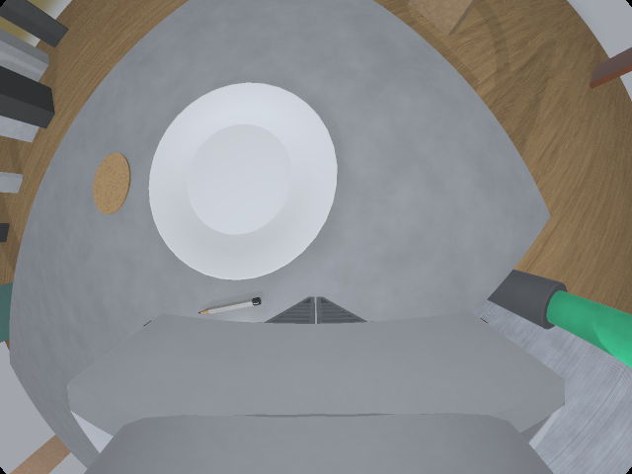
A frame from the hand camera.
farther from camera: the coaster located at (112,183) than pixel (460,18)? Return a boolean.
false
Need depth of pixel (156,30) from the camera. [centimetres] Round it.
I'd estimate 27 centimetres.
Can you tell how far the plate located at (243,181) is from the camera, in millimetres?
287 millimetres, roughly.
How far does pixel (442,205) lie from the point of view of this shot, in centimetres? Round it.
It's about 29 centimetres away.
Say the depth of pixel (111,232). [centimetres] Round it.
Its depth is about 30 centimetres.
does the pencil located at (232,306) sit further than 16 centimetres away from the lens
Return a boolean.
true
